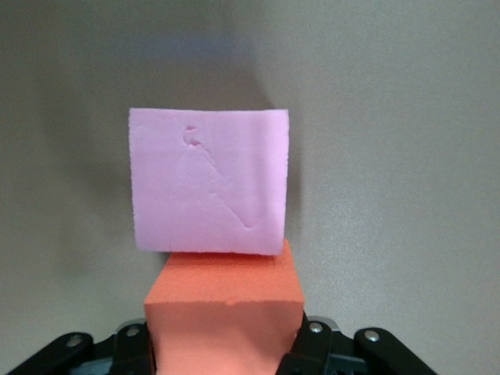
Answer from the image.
A string stretched from the pink block at 208,169 to the orange block at 224,312 would measure 0.06 m.
The width across the pink block at 208,169 works out to 0.06 m.
The pink block at 208,169 is at a depth of 0.12 m.
